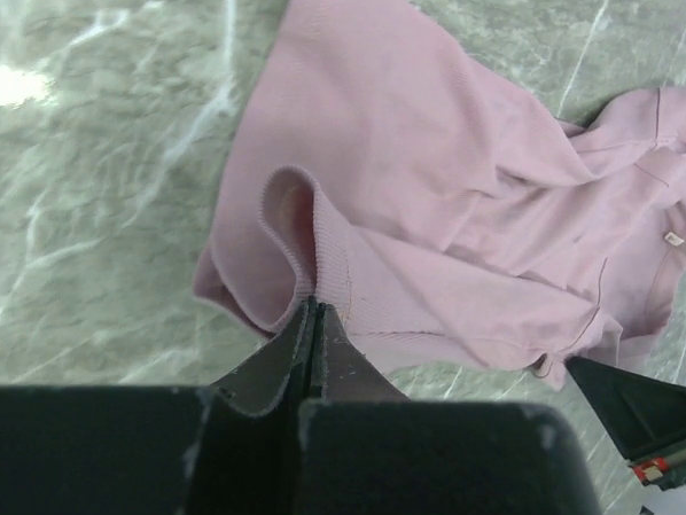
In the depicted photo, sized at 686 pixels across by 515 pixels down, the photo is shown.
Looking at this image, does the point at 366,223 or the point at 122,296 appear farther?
the point at 366,223

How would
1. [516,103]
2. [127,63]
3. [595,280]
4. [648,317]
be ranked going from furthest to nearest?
[648,317] > [595,280] > [516,103] > [127,63]

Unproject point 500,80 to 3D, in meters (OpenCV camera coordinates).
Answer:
(0.095, -0.106, 0.269)

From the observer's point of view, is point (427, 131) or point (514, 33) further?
point (514, 33)

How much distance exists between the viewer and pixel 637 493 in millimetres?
603

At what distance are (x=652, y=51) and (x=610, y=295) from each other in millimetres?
214

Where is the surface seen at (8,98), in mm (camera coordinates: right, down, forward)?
(-131, -62, 172)

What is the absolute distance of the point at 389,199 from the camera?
25.7 cm

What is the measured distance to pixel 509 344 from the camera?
34.1 cm

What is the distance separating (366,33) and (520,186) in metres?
0.148

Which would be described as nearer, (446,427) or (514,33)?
(446,427)

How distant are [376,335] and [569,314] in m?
0.212

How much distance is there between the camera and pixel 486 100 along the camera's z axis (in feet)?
0.858

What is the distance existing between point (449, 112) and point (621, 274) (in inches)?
11.27

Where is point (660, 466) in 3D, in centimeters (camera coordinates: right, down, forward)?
(21.2, 13.9, 29.9)

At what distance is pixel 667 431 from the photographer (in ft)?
1.011

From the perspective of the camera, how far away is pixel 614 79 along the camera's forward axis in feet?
1.163

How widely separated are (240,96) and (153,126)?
1.71 inches

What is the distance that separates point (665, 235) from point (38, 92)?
0.528m

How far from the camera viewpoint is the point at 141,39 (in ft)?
0.621

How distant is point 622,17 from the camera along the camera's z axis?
0.341 metres

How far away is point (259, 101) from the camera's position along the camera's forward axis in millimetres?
218

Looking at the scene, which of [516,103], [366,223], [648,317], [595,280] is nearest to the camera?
[366,223]
